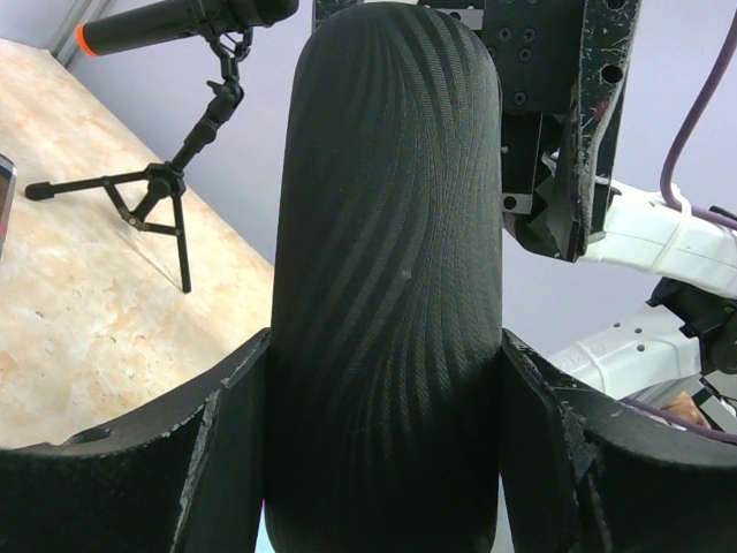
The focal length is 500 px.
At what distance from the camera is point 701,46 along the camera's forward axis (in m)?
0.636

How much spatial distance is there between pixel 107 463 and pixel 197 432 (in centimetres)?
2.7

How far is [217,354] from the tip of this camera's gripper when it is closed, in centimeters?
39.3

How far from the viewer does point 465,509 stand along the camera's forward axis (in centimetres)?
12.2

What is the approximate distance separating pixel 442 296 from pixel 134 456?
0.079 metres

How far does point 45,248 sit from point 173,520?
453mm

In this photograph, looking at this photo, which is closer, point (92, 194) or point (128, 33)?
point (128, 33)

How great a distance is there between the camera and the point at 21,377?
1.111ft

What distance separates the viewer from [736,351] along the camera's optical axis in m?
0.422

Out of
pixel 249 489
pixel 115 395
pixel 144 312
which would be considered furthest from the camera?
pixel 144 312

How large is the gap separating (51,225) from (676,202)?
21.38 inches

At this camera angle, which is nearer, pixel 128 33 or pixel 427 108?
pixel 427 108

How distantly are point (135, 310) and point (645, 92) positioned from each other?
27.02 inches

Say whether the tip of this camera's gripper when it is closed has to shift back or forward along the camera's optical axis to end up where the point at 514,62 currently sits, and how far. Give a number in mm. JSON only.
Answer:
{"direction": "forward", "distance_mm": 64}

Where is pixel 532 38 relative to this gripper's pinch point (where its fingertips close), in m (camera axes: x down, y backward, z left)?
(-0.121, -0.060, -0.065)

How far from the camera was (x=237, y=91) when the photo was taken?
48.8 cm

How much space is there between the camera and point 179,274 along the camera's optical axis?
1.839 feet

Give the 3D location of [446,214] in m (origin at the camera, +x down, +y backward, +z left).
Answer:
(-0.015, -0.125, -0.020)

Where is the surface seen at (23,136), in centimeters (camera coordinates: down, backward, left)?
(-15.1, -54.5, 37.3)

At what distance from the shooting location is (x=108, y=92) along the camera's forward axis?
2.587ft

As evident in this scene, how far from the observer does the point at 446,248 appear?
124mm

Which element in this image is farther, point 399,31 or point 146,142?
point 146,142

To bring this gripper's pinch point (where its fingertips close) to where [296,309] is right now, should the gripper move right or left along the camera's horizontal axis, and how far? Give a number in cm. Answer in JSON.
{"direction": "left", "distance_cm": 2.3}

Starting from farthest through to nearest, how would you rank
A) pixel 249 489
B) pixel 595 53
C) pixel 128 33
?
pixel 128 33
pixel 595 53
pixel 249 489

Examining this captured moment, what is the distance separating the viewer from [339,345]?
12.2 centimetres

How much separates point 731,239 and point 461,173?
36.5 centimetres

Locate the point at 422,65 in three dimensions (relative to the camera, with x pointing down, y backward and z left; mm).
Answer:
(-54, -127, -14)
